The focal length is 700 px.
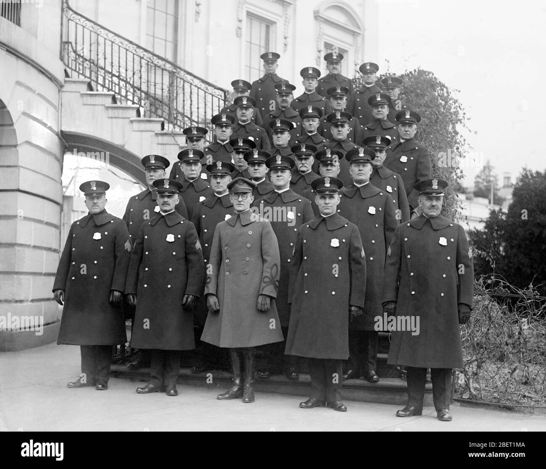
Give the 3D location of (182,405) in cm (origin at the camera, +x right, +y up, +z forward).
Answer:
(-82, -156, 641)

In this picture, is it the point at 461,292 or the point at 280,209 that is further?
the point at 280,209

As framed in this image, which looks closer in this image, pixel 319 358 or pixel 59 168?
pixel 319 358

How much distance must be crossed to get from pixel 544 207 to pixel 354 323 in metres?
11.1

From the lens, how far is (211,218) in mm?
7609

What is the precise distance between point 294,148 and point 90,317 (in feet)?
9.68

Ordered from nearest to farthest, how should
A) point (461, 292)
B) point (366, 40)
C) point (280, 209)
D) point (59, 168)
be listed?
point (461, 292) → point (280, 209) → point (59, 168) → point (366, 40)

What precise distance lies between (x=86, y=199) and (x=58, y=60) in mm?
4796

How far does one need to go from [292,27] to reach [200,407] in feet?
47.1

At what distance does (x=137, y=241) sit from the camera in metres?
7.35

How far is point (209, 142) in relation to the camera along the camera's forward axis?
13617 mm

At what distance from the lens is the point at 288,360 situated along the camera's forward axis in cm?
739

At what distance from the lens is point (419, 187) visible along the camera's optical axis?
257 inches

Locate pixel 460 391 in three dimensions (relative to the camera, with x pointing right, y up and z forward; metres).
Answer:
(1.94, -1.63, 7.30)

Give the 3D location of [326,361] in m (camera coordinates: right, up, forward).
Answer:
(0.50, -1.17, 6.50)

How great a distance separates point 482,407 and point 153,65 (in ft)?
31.5

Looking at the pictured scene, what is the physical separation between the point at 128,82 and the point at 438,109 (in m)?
5.67

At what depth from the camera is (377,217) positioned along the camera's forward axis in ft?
23.5

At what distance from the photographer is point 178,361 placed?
7.16 m

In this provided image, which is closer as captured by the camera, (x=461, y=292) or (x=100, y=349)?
(x=461, y=292)

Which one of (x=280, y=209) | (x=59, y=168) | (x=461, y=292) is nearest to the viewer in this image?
(x=461, y=292)

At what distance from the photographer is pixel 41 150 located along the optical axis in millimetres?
10945

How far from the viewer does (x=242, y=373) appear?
7.09 m
